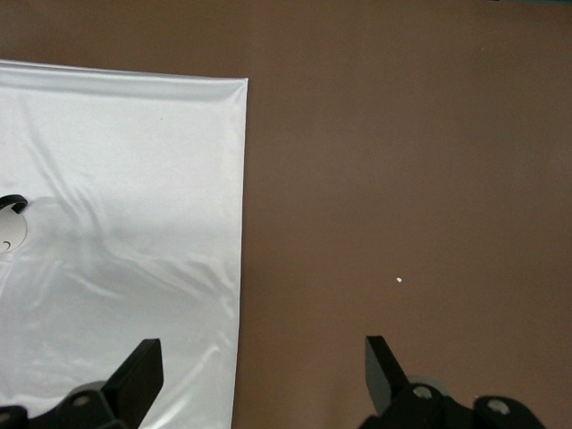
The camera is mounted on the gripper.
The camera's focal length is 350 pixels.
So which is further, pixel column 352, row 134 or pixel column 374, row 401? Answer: pixel column 352, row 134
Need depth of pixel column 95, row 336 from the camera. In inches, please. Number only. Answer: 25.0
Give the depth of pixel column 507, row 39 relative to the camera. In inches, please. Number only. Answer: 25.0
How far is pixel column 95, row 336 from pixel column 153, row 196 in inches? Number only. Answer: 11.2
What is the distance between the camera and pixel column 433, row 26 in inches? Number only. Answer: 24.6
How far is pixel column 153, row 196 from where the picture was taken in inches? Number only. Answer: 24.4
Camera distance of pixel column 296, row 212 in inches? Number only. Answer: 25.2
